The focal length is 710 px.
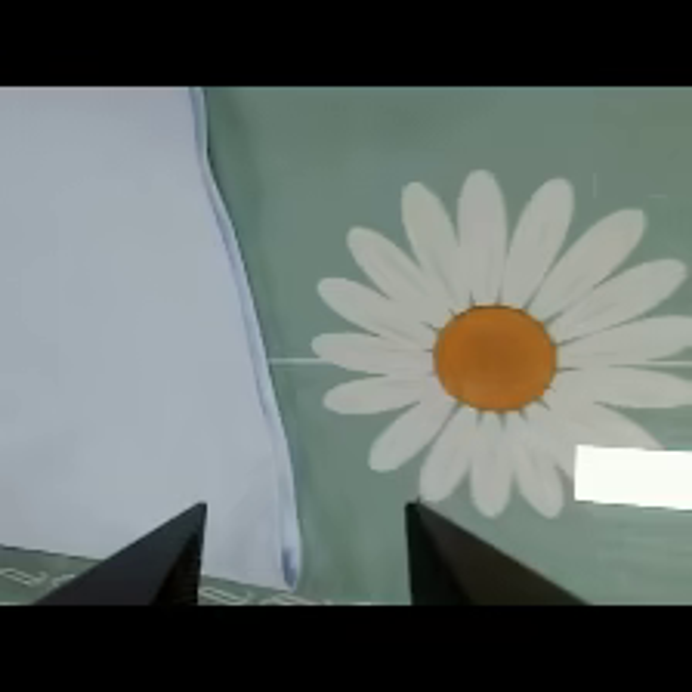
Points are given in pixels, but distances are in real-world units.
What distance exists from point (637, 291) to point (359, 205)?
0.098 m

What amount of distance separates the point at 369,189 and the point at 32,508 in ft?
0.699

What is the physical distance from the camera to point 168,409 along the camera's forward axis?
29.2 centimetres

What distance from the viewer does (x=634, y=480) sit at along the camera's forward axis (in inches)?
10.11

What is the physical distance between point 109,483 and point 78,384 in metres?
0.047

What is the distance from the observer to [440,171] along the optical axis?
234 millimetres

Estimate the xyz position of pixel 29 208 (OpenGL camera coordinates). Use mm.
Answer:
(-102, 66, -266)

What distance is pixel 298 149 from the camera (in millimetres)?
239

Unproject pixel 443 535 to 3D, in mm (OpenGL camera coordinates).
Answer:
(34, -36, -169)

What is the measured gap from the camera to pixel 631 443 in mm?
258

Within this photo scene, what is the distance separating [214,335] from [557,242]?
128mm

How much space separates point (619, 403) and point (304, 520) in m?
0.131

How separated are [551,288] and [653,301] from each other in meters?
0.033

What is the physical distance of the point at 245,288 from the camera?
0.264 meters

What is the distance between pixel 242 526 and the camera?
0.308 meters

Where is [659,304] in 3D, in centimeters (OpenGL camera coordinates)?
(12.1, 2.7, -24.0)

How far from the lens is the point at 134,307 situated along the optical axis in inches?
10.88

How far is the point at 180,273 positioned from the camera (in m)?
0.266
